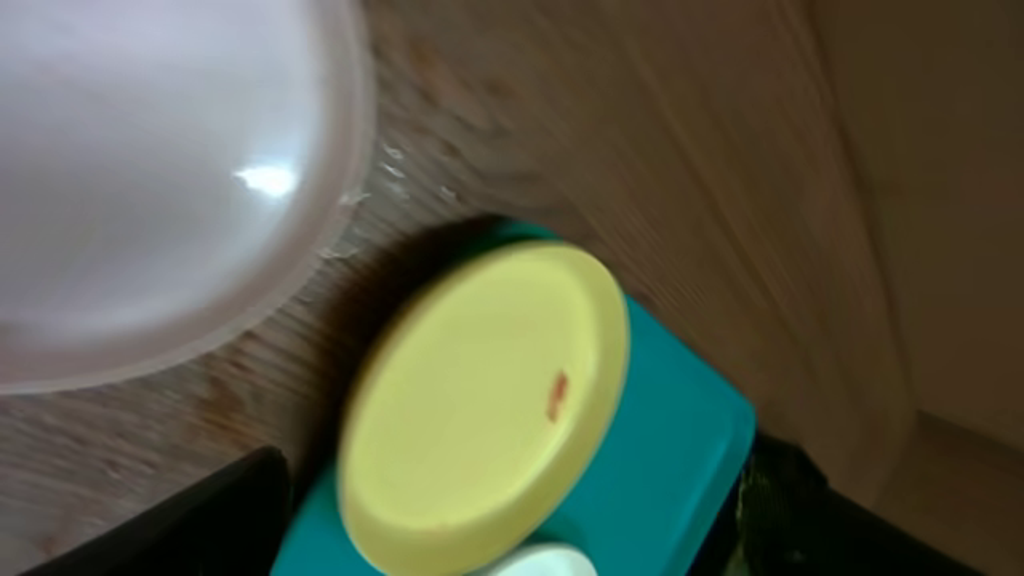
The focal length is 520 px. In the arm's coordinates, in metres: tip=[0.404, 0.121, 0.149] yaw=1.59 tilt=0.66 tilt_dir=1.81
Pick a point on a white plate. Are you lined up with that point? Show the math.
White plate: at (186, 104)
Going straight down, the gripper lands at: (300, 290)
Gap right in the image ~ -0.025 m
Gap up in the image ~ 0.066 m
Image right, in the arm's axes = (cos(yaw), sin(yaw)) = (cos(1.59), sin(1.59)) = (-0.019, 1.000)
Image up, in the arm's axes = (-sin(yaw), cos(yaw)) = (-1.000, -0.019)
Move = gap right * image right + gap up * image up = -0.025 * (-0.019, 1.000) + 0.066 * (-1.000, -0.019) = (-0.066, -0.026) m
New position = tip + move = (0.404, 0.121) + (-0.066, -0.026) = (0.338, 0.095) m
Length of the move = sqrt((-0.066)**2 + (-0.026)**2) = 0.071 m
Lined up (within 0.02 m)? 0.071 >= 0.02, so no
